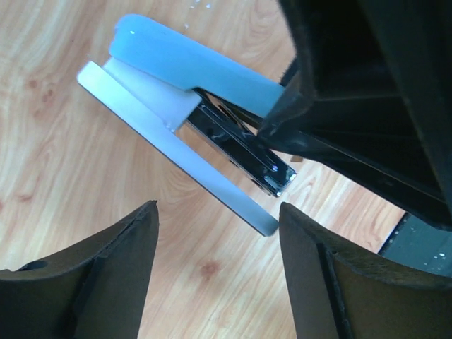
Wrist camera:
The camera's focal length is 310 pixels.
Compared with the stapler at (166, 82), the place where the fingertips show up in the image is lower.
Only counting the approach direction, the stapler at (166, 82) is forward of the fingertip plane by 0.021 meters.
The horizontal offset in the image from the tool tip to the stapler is 0.020 meters left.
